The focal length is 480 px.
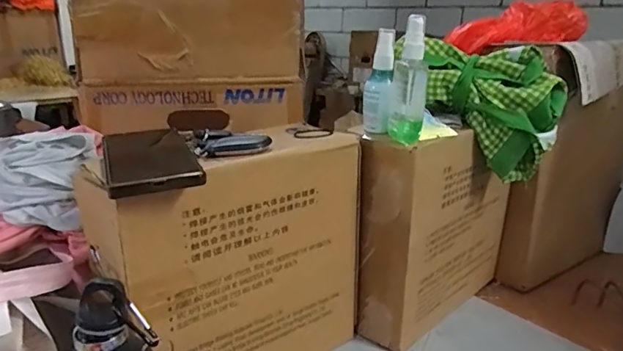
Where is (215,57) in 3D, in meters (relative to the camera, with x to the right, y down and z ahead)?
(-0.139, -0.170, 0.692)

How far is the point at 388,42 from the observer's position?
0.561m

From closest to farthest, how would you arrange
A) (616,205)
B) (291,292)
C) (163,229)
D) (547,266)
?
(163,229)
(291,292)
(547,266)
(616,205)

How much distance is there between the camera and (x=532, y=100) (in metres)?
0.590

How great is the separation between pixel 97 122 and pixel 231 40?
0.752 ft

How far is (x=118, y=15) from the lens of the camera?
2.189ft

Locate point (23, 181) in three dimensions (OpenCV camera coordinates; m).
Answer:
(-0.306, 0.007, 0.509)

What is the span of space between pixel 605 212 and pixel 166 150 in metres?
0.803

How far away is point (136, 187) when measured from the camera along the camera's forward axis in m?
0.387

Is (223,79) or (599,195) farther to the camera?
(599,195)

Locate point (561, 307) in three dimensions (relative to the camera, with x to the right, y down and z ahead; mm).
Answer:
(395, 208, 757)

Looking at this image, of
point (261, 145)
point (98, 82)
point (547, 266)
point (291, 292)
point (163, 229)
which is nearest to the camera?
point (163, 229)

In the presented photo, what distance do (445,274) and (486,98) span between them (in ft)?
0.794

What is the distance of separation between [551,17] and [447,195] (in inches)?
13.45

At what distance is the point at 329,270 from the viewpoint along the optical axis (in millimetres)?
582

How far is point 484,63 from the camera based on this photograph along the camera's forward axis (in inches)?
24.79

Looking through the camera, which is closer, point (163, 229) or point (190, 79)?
point (163, 229)

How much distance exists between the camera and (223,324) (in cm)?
50.0

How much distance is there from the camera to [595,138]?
0.806 m

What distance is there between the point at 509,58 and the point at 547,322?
0.399 m

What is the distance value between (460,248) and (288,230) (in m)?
0.282

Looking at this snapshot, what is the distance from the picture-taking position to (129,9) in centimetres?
66.2

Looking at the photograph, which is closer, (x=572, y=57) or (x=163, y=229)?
(x=163, y=229)
